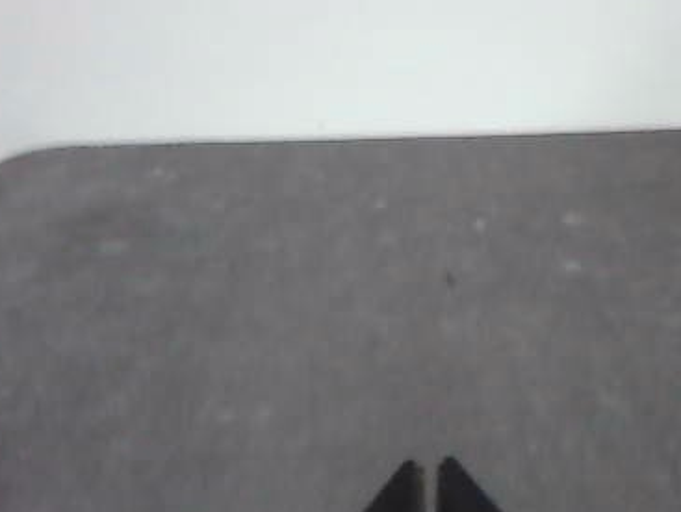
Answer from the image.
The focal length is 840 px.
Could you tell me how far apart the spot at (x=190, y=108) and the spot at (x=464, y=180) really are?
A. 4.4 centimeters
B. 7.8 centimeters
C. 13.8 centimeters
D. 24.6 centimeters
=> D
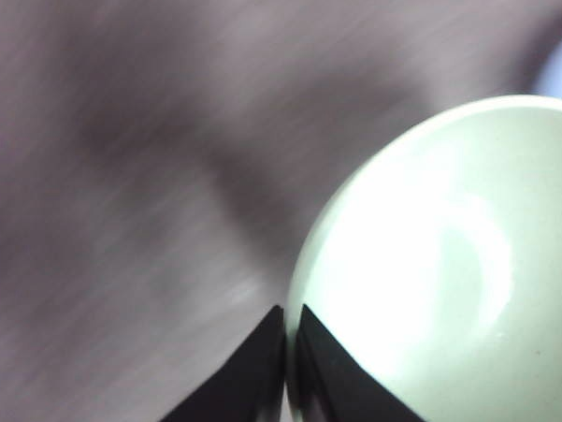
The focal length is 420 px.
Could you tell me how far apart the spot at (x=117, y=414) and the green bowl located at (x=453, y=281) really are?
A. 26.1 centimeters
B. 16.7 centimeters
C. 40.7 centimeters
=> B
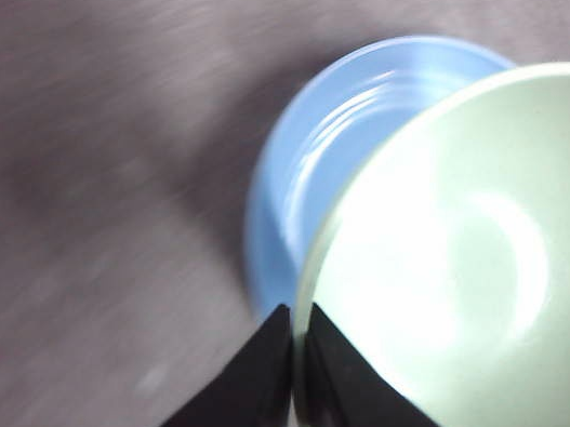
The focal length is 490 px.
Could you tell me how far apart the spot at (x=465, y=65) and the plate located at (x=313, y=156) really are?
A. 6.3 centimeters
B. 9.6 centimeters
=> B
